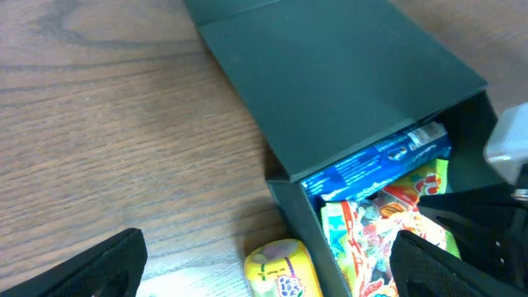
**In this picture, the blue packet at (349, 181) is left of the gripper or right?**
right

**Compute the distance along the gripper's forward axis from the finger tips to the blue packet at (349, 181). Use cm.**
12.1

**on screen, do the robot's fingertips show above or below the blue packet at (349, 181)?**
below

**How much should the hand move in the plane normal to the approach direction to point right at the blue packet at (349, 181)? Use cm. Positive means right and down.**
7.1, 5.2

